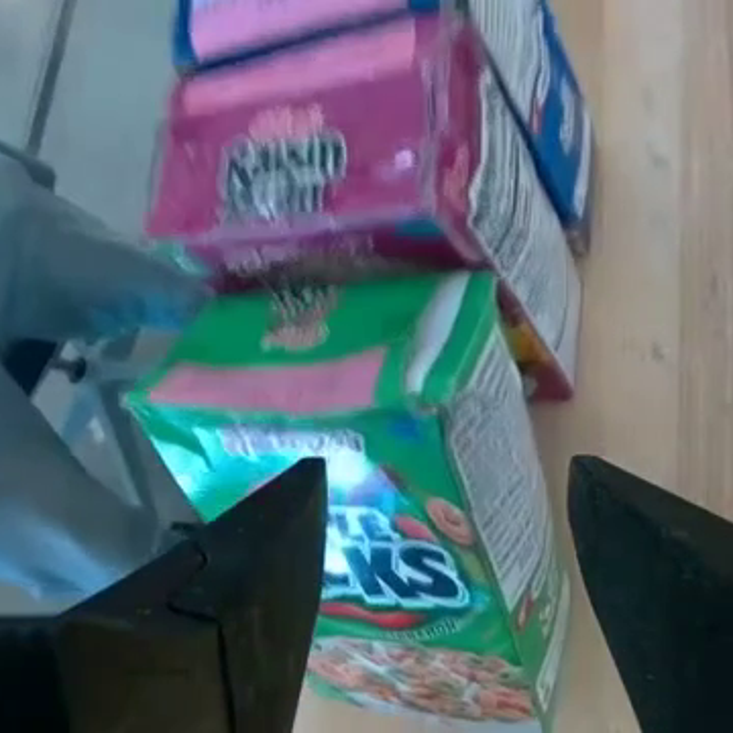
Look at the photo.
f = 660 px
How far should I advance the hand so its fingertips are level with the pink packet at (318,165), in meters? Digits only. 0.033
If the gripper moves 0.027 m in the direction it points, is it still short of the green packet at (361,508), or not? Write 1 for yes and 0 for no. 0
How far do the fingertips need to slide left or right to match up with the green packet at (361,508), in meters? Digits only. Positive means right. -0.014
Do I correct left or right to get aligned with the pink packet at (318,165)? left
